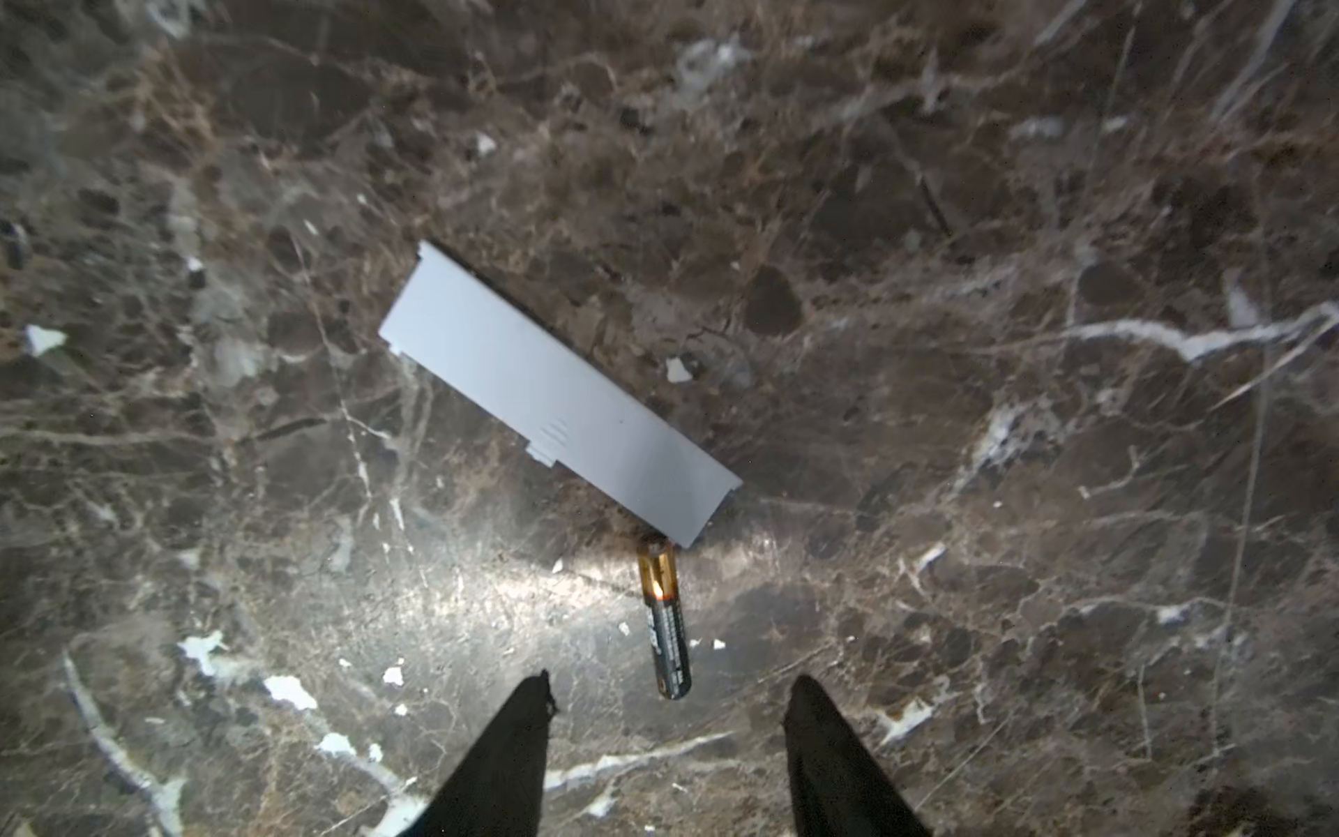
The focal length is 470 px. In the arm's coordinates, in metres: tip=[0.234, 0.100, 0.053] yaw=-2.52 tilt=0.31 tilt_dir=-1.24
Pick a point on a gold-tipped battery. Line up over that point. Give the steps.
Gold-tipped battery: pixel (653, 550)
Where the gripper would land: (653, 598)
Offset right in the picture ≈ 0.000 m
Offset up in the picture ≈ 0.014 m
Picture right, in the arm's axes = (cos(yaw), sin(yaw)) = (cos(-2.52), sin(-2.52)) = (-0.813, -0.582)
Picture up, in the arm's axes = (-sin(yaw), cos(yaw)) = (0.582, -0.813)
Move = offset right · picture right + offset up · picture up = 0.000 · (-0.813, -0.582) + 0.014 · (0.582, -0.813) = (0.008, -0.011) m
New position = tip + move = (0.234, 0.100) + (0.008, -0.011) = (0.242, 0.089) m
Length of the move = √(0.008² + (-0.011)²) = 0.014 m
Lined up already (within 0.02 m)? 0.014 < 0.02, so yes
